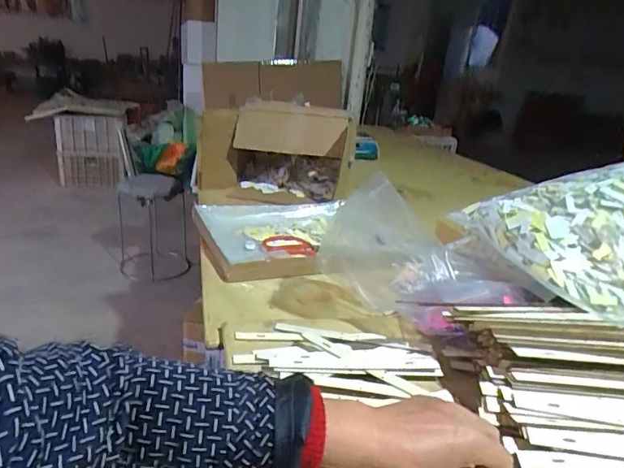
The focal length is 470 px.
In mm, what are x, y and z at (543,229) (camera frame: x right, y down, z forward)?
(287, -6, 611)

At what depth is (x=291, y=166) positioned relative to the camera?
4.344 ft

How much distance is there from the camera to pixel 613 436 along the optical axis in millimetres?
441

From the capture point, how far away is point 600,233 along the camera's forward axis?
59.4cm

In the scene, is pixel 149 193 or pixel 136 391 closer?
pixel 136 391

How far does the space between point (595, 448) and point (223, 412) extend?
0.332 metres

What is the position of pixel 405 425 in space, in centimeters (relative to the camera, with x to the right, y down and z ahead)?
(7.4, 15.3, 38.1)

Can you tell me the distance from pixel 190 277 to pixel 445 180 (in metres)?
1.181

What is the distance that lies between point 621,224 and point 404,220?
25.5 centimetres

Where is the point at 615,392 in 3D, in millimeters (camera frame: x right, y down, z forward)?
(286, 150, 469)

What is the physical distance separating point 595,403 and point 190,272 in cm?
187.3

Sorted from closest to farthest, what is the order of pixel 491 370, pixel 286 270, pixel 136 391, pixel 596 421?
pixel 136 391 < pixel 596 421 < pixel 491 370 < pixel 286 270

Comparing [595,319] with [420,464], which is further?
[595,319]

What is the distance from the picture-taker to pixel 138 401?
33.0cm

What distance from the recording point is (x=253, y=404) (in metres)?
0.355

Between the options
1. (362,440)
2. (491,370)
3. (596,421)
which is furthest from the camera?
(491,370)

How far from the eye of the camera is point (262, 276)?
776mm

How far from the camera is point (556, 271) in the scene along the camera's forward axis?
1.912 ft

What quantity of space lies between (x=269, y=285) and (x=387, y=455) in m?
0.427

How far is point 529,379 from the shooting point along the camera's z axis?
47.6 cm

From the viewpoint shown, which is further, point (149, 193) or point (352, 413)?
point (149, 193)

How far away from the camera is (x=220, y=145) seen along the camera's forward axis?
1.190m

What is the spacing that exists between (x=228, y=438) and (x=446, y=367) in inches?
12.27
